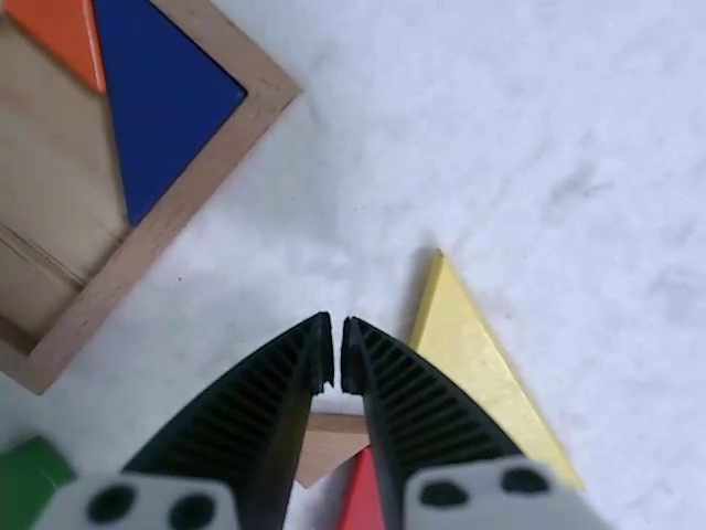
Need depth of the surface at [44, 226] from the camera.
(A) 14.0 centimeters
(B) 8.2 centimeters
(A)
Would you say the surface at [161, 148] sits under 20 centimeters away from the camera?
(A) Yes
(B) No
(A)
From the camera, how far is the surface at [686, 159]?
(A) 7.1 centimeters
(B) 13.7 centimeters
(B)
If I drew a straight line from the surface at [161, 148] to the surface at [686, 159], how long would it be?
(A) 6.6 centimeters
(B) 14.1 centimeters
(B)
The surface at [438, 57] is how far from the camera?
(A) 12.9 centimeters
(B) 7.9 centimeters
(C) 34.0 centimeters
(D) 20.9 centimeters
(A)
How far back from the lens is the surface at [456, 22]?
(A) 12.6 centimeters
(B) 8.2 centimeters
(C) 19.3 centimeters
(A)
